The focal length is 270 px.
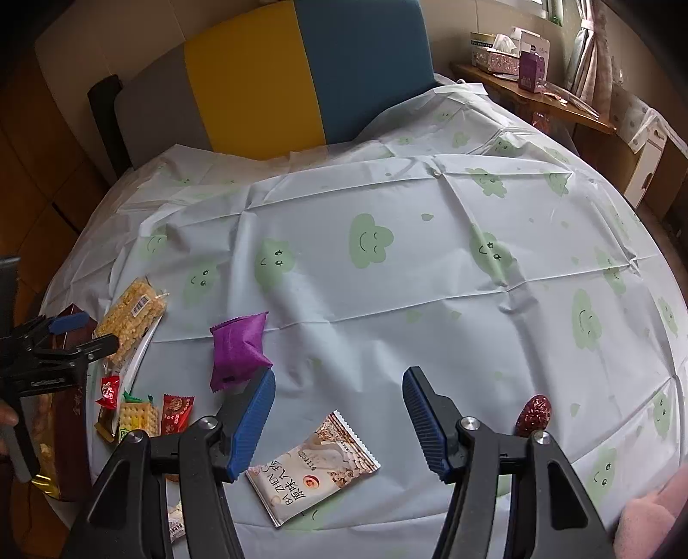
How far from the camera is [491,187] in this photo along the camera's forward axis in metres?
0.268

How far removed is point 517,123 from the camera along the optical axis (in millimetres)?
382

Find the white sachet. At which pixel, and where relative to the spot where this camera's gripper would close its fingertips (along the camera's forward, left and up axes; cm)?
(314, 467), offset (2.1, 1.7, -7.5)

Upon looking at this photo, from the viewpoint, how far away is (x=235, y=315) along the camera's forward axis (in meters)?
0.235

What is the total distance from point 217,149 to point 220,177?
0.199 meters

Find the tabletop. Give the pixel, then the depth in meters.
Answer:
(430, 280), 0.221 meters

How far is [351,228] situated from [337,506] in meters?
0.251

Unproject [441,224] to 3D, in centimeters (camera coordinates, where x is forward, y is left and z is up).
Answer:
(25.1, -10.8, 7.8)

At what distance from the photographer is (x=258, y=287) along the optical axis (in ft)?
0.811

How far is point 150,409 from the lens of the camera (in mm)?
182

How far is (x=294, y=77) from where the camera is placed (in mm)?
563

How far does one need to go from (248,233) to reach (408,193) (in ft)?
0.626

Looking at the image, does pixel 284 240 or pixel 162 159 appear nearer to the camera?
pixel 284 240

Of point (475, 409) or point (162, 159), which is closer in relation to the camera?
point (475, 409)

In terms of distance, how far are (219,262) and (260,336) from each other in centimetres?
11.8

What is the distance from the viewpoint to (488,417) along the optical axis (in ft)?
0.509

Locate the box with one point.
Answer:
(65, 413)

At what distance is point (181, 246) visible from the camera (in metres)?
0.298

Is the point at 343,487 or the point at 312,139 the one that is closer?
the point at 343,487

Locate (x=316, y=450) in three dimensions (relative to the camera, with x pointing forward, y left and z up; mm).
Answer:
(154, 14, -100)
